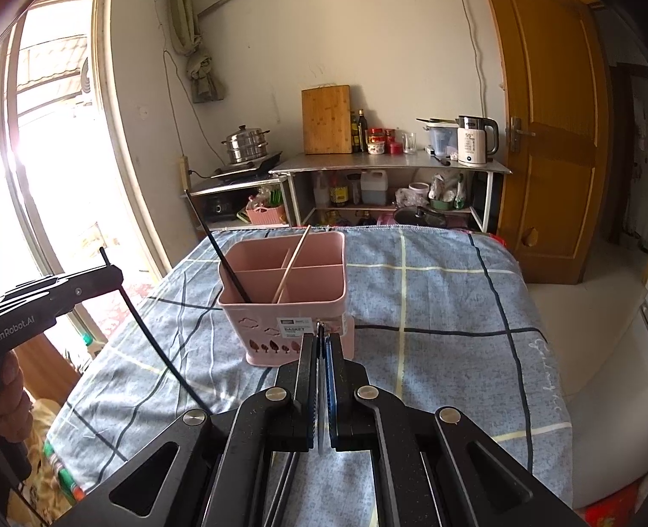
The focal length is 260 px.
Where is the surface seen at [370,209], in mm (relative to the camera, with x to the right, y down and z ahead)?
(282, -330, 1558)

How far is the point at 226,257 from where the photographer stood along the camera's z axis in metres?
0.317

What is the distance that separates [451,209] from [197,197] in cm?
157.3

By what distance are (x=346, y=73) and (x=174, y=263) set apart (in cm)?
159.7

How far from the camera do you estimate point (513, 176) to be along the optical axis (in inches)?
41.05

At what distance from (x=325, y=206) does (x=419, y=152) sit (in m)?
0.676

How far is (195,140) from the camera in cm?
148.3

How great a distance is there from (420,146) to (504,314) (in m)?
1.380

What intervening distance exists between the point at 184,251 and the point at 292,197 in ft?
2.681

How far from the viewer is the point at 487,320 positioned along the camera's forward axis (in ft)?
1.081

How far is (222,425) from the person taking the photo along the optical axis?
0.066 m

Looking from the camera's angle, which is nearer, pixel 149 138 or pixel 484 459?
pixel 484 459

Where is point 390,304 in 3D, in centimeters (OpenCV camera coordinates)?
(10.2, 6.3, 39.2)

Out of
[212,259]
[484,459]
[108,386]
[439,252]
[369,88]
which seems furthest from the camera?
[369,88]

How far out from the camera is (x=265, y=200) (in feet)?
4.700

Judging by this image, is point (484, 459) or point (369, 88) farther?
point (369, 88)

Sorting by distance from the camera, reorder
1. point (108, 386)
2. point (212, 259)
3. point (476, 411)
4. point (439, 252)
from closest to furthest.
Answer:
point (476, 411) < point (108, 386) < point (439, 252) < point (212, 259)

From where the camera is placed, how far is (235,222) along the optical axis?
155.6 cm

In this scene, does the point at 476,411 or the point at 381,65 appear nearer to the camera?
the point at 476,411

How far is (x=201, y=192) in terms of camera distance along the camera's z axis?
1.411 meters

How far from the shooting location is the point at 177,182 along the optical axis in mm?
1412

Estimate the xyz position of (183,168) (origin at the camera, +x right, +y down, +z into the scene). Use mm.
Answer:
(-864, -600, 1396)

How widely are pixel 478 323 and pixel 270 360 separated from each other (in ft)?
0.982
